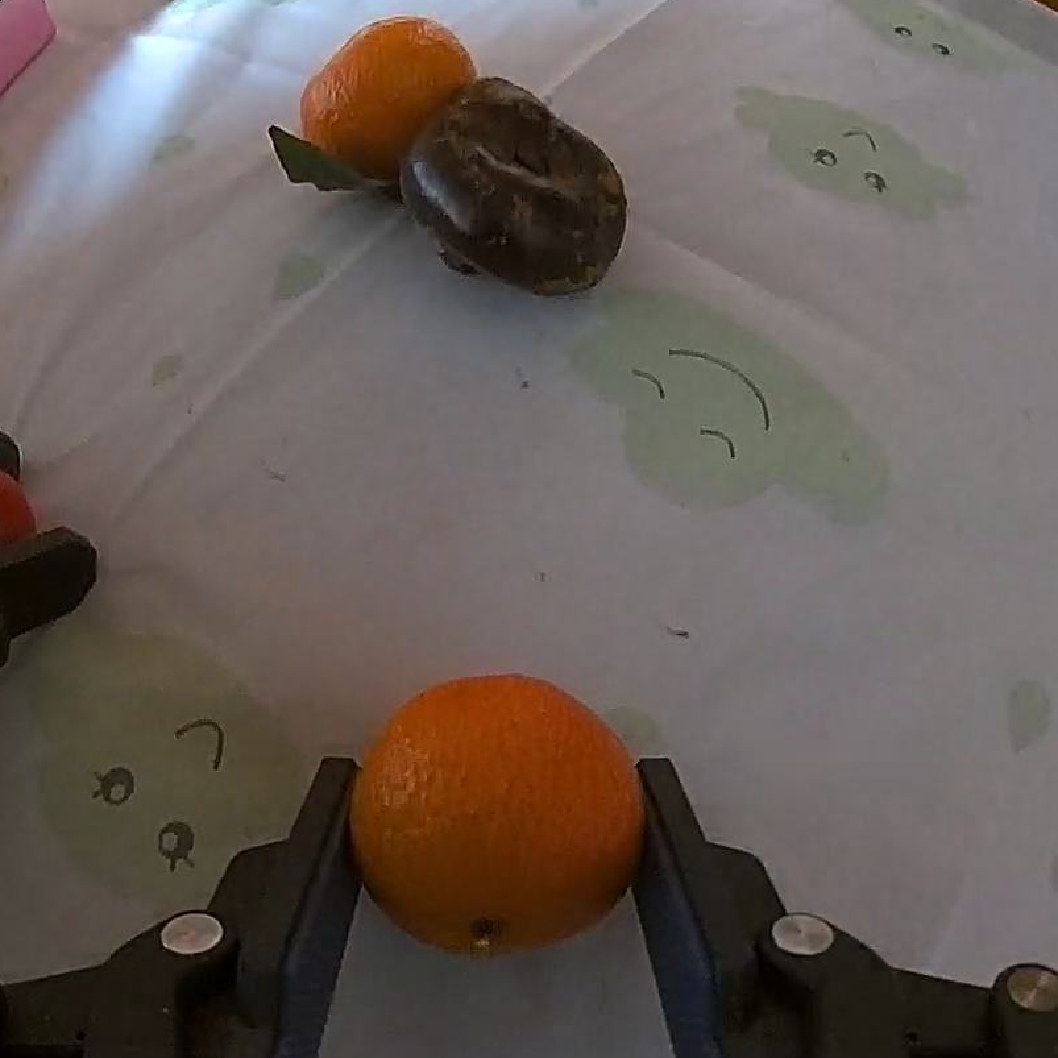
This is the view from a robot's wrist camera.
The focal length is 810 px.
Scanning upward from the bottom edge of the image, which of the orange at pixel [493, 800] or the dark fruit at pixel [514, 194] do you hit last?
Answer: the dark fruit
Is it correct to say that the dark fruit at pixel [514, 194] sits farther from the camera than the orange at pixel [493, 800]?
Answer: yes
